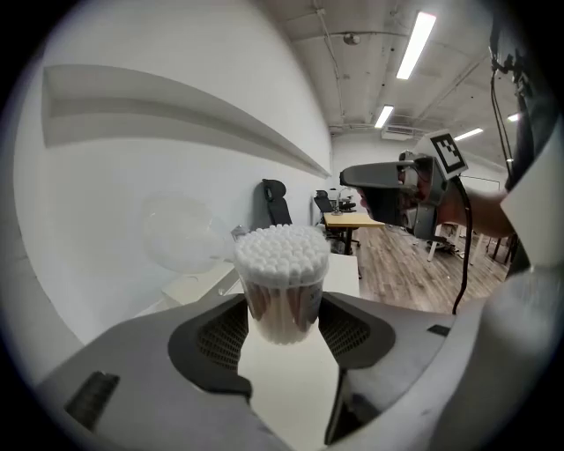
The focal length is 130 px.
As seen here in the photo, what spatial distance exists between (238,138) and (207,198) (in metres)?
0.438

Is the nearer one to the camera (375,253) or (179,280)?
(179,280)

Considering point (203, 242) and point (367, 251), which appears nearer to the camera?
point (203, 242)

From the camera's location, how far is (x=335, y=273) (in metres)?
0.508

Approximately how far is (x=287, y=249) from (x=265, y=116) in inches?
36.33

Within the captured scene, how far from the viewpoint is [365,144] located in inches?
154.41

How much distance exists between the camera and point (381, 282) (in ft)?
4.492

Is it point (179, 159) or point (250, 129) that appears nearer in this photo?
point (179, 159)

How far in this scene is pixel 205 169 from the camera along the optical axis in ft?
1.856

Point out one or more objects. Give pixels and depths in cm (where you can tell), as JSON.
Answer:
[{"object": "faint clear round lid", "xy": [180, 233]}, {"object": "container", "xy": [281, 282], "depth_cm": 5.7}]

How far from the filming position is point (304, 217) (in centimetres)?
218.1

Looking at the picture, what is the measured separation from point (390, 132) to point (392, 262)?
14.445ft

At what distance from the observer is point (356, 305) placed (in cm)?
6.3

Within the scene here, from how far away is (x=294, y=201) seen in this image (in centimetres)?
171.7

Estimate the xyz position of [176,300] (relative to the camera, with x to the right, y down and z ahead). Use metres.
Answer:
(-0.281, 0.200, 0.267)

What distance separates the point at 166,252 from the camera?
1.414ft

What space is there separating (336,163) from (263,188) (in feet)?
14.696

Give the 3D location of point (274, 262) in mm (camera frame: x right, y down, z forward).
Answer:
(-4, 18, 62)
